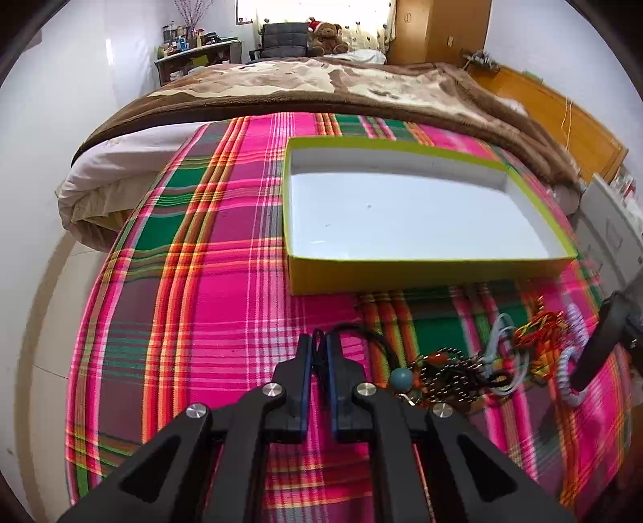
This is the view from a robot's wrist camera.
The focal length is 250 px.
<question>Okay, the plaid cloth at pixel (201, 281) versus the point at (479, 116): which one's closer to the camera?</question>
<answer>The plaid cloth at pixel (201, 281) is closer to the camera.</answer>
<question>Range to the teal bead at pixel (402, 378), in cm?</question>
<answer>The depth is 11.0cm.</answer>
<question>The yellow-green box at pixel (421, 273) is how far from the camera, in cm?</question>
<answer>13.3cm or so.</answer>
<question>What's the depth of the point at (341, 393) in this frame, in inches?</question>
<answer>The camera is 3.1in from the point at (341, 393).</answer>
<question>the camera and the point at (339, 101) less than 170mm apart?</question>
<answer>no</answer>
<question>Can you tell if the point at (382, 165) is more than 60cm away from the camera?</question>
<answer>no</answer>
